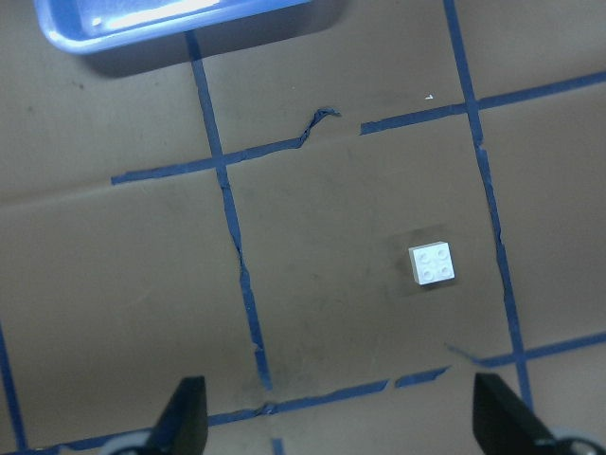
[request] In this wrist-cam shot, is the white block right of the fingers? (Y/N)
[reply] Y
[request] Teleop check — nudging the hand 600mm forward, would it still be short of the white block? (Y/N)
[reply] N
